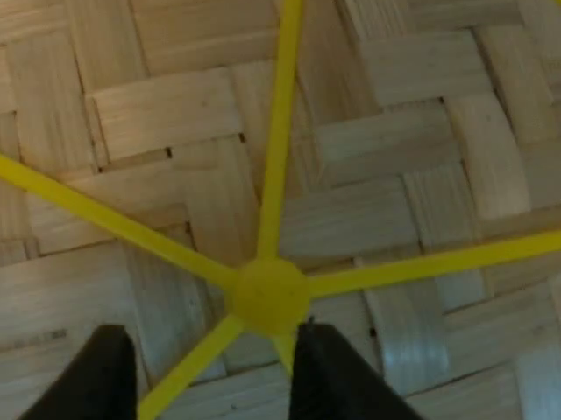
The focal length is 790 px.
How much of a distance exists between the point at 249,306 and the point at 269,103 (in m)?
0.04

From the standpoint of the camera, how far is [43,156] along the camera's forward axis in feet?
0.49

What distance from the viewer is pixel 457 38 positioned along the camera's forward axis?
0.17 m

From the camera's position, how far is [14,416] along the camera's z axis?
14.4 cm

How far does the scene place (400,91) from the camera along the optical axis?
0.16m

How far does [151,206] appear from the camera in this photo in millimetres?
148

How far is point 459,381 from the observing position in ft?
0.53

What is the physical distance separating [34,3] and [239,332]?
0.08m

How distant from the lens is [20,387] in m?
0.14

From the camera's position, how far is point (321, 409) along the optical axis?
98 millimetres

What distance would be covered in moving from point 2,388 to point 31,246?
0.03 metres

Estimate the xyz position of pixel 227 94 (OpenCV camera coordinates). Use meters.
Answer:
(-0.010, -0.023, 0.155)

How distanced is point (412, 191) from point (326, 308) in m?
0.03

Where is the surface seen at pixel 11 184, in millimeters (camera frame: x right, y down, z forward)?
(-51, -5, 147)

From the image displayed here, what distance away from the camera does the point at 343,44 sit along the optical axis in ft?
0.54

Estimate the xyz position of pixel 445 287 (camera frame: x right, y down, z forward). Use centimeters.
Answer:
(3.2, 1.5, 16.0)

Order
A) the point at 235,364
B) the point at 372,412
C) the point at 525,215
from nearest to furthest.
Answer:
the point at 372,412
the point at 235,364
the point at 525,215

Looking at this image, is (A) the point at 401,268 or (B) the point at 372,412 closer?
(B) the point at 372,412

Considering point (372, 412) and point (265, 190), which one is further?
point (265, 190)

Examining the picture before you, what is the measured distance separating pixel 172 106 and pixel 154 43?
0.01 meters

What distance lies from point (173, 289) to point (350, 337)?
0.115 ft

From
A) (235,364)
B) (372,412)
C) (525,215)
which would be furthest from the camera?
(525,215)

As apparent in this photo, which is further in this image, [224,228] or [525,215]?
[525,215]
